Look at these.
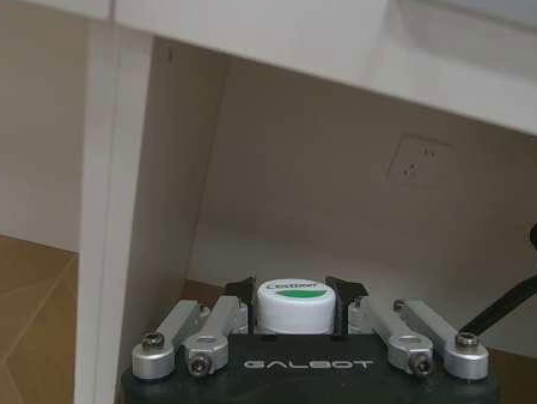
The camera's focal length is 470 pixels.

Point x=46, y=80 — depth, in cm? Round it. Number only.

72

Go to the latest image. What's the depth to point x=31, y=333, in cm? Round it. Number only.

70

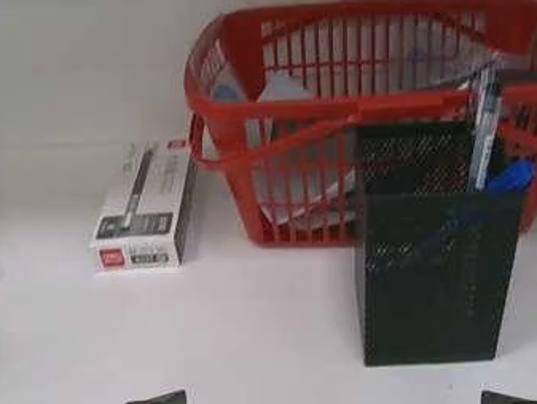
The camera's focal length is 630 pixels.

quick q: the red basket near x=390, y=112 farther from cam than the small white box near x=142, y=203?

No.

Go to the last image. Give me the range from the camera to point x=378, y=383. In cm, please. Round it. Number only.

32

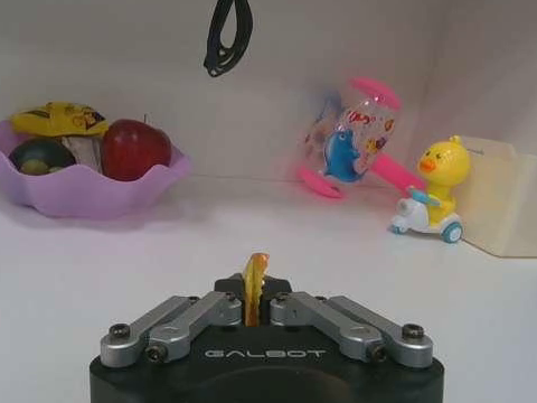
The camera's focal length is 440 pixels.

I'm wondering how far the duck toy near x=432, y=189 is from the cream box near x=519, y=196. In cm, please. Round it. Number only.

9

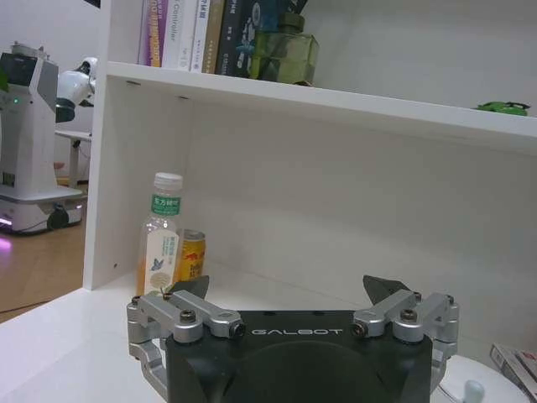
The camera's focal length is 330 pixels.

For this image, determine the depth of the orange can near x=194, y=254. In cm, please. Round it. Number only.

57

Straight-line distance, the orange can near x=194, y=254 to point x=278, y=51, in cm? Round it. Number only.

36

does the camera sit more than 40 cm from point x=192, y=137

Yes.

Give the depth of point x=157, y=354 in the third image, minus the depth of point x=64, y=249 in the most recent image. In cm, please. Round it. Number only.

-222

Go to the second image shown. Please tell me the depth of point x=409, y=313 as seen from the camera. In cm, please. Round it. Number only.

31

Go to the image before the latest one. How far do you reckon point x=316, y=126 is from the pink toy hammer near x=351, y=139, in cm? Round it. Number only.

7

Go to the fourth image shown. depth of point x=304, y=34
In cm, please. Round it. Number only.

48

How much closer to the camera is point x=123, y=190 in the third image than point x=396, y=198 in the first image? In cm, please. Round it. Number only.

38

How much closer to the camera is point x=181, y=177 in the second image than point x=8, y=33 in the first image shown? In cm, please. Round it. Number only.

22

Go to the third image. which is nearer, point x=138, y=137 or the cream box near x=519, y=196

point x=138, y=137

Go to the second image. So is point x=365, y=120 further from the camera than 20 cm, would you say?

Yes.

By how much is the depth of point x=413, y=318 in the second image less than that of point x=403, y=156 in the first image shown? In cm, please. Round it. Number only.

41

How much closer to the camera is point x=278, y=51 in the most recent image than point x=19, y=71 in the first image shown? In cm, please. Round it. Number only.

22

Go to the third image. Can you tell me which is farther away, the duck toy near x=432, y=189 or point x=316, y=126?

point x=316, y=126

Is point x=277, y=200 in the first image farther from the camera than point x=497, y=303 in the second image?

Yes.

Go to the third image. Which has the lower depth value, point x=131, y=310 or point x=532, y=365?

point x=131, y=310

